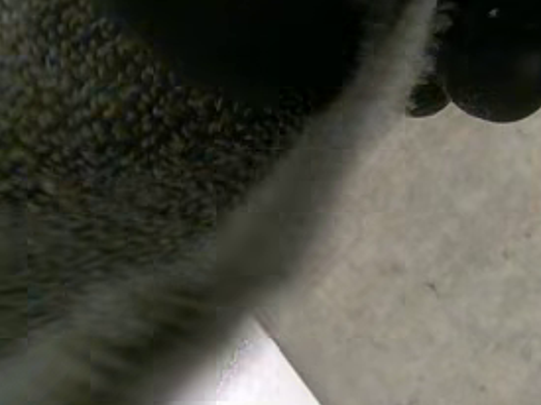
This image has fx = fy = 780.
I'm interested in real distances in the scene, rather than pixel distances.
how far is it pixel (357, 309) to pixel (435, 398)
about 11.5 cm
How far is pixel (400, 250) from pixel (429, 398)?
about 14.2 cm
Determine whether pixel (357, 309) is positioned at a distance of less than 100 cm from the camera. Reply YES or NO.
YES
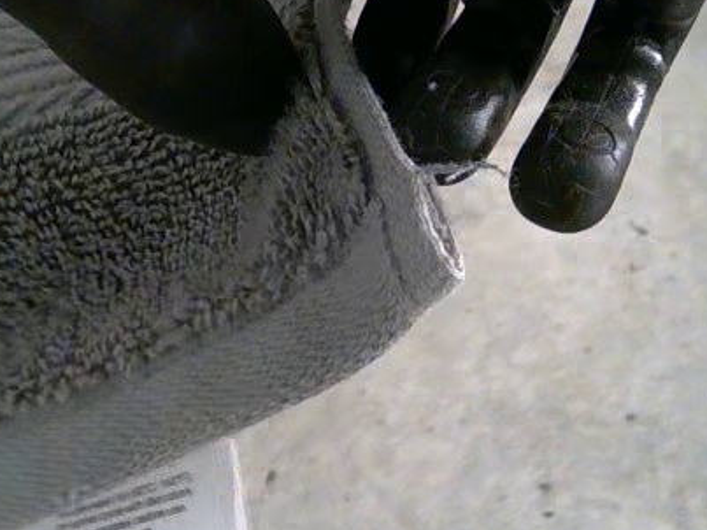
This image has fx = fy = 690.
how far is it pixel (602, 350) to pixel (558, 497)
about 15.8 cm
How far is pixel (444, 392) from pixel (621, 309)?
about 23.2 cm
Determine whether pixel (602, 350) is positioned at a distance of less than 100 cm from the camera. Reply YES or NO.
YES
